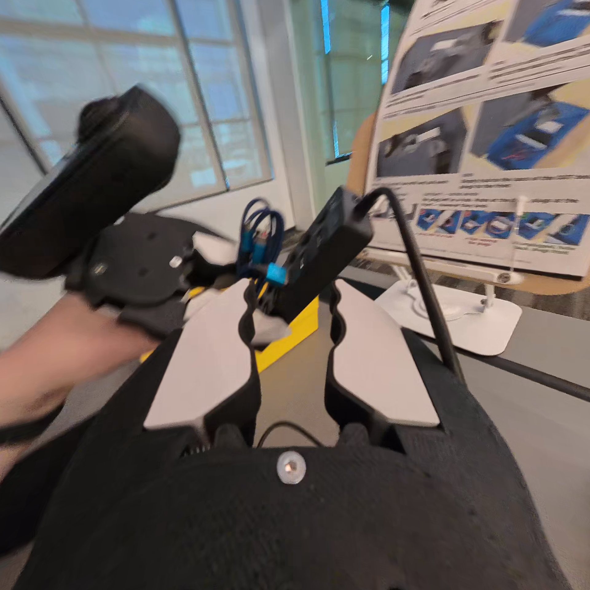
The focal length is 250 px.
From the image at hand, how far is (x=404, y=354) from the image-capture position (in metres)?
0.08

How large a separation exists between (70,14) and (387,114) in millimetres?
2997

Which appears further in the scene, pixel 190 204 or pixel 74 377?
pixel 190 204

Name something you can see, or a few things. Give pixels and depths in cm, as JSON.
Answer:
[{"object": "instruction sheet", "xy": [491, 127], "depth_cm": 29.8}]

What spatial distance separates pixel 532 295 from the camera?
5.079ft

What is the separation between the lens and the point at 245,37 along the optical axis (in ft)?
8.94

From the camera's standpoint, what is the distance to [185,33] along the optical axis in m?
2.37

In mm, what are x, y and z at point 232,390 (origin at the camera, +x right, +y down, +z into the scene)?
(-18, 27, 70)

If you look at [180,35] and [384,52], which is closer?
[180,35]

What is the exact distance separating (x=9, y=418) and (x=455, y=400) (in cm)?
24.4

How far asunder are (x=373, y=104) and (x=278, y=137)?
2.43m

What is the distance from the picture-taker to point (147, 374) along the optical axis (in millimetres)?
75

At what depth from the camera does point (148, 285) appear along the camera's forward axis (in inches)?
5.76

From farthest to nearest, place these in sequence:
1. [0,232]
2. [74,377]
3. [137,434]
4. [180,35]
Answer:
1. [180,35]
2. [74,377]
3. [0,232]
4. [137,434]

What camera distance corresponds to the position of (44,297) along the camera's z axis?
209.6cm

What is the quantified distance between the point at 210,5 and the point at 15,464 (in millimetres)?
3771

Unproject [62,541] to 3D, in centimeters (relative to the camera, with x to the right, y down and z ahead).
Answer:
(-4.1, 4.4, 4.4)

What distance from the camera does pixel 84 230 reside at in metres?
0.11
